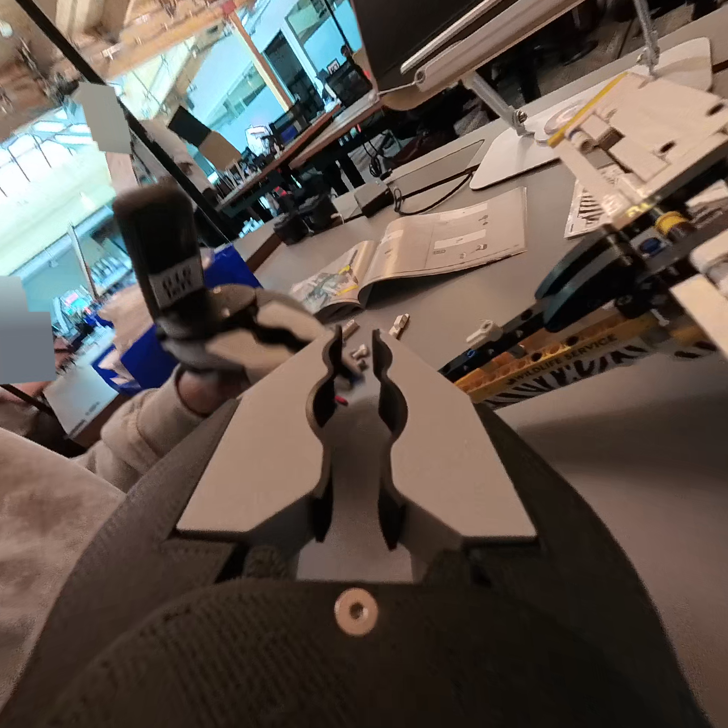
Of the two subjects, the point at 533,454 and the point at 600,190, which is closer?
the point at 533,454

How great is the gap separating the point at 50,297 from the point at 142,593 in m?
6.27

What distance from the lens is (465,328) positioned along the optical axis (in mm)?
292

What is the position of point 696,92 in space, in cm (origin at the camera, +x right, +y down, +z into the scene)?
(13.6, -11.2, 14.9)

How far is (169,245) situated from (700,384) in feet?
1.01

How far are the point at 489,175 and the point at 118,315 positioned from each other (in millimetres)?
606

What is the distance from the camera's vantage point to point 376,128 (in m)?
1.90

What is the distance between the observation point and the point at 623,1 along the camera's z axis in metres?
1.41

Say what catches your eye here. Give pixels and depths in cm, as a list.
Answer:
- open instruction booklet (441,240): 39.3 cm
- monitor stand (515,156): 44.9 cm
- blue bin (227,268): 63.9 cm
- grey table (627,468): 16.5 cm

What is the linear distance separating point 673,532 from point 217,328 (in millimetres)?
263

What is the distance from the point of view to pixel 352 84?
3.57 meters

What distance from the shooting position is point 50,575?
7.33 inches

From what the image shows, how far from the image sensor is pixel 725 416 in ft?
0.51

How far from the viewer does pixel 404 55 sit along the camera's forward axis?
38.1 cm

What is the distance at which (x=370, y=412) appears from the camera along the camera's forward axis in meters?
0.29

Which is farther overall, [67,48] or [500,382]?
[67,48]

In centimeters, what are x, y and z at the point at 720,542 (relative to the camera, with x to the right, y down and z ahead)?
(12.9, 6.5, 13.3)

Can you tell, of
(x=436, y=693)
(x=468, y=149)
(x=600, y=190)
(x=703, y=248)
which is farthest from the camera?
(x=468, y=149)
